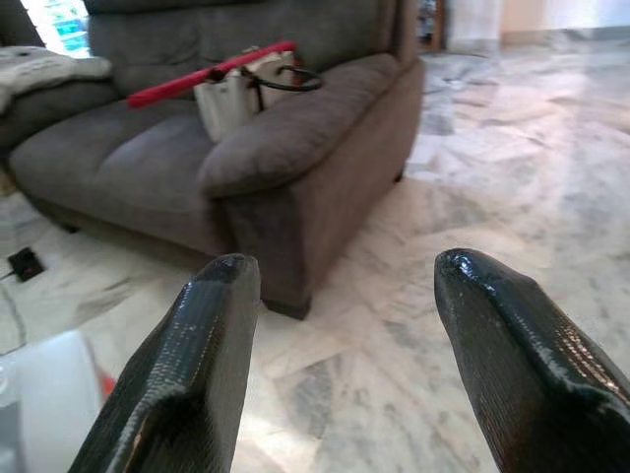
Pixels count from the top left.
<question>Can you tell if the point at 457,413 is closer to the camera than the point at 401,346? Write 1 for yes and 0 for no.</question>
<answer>1</answer>
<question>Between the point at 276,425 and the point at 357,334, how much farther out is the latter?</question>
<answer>Estimated 15.8 cm.</answer>
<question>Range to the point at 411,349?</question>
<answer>101.1 cm.</answer>
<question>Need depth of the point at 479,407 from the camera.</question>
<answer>The point at 479,407 sits about 7.9 cm away.</answer>
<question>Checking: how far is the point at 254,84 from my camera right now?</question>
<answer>I'd say 99.3 cm.</answer>
